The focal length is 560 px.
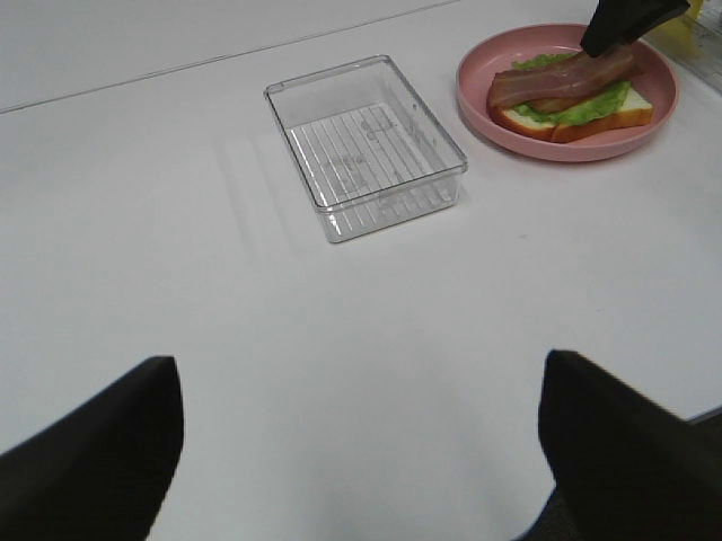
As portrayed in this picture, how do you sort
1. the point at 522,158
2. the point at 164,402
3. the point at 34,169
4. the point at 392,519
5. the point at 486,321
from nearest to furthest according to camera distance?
the point at 164,402 < the point at 392,519 < the point at 486,321 < the point at 522,158 < the point at 34,169

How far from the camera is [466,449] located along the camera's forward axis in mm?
355

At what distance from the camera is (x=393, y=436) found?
1.190ft

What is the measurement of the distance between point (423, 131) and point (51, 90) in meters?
0.454

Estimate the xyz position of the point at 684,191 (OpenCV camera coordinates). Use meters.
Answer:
(0.281, -0.048, 0.486)

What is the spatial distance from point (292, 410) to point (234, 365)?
58 mm

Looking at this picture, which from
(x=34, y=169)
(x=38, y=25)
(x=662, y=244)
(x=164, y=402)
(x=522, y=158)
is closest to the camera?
(x=164, y=402)

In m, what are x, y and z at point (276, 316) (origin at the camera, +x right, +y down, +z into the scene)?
(-0.064, 0.055, 0.432)

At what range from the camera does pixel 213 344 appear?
41.9 centimetres

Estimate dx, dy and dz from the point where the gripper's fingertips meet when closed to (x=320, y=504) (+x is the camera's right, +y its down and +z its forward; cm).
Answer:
(-2.3, 12.5, 21.8)

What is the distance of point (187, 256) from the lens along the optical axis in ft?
1.570

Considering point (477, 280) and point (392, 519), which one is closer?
point (392, 519)

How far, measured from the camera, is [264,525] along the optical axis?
334 millimetres

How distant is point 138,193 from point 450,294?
313 mm

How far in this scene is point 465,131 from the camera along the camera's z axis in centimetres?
56.2

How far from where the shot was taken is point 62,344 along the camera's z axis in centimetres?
42.9

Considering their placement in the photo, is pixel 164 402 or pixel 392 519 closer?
pixel 164 402

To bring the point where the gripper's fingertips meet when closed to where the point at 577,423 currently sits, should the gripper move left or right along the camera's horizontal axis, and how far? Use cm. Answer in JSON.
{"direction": "right", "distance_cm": 4.0}

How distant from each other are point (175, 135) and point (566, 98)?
1.300ft

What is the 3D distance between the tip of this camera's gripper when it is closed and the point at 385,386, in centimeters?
27.4

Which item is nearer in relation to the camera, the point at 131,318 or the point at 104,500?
the point at 104,500

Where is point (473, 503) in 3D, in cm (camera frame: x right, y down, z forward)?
(6.8, 15.3, 33.3)

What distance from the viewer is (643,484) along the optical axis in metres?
0.083

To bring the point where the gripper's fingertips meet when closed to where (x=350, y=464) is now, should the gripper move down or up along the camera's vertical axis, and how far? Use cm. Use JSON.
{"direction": "down", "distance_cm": 10.7}

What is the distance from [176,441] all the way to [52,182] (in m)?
0.524

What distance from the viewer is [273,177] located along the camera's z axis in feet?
1.763

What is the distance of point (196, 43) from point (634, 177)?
21.14 inches
